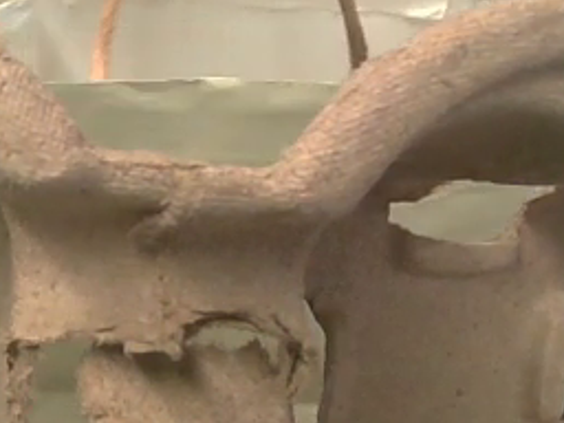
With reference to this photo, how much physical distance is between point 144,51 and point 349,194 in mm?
267

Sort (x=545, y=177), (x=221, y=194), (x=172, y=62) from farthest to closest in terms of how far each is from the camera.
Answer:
(x=172, y=62) → (x=545, y=177) → (x=221, y=194)

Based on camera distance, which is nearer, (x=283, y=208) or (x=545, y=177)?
(x=283, y=208)

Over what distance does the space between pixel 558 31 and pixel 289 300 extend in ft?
0.10

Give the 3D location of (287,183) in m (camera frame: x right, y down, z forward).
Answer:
(0.000, -0.002, 0.071)

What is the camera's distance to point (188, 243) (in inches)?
2.91

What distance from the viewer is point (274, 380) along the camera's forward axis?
0.08m

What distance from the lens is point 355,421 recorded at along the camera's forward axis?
114mm

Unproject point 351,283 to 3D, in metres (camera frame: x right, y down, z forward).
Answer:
(0.008, 0.009, 0.109)

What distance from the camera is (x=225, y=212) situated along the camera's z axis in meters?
0.07

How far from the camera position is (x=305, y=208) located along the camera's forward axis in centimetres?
7.2

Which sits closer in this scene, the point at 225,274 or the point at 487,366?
the point at 225,274

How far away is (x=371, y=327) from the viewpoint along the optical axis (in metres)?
0.11

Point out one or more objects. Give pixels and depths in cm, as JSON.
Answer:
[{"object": "bag", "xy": [250, 9], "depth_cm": 33.0}]

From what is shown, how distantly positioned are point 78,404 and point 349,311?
0.04 meters

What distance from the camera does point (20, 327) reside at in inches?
2.90

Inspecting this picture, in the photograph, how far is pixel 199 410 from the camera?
0.256ft
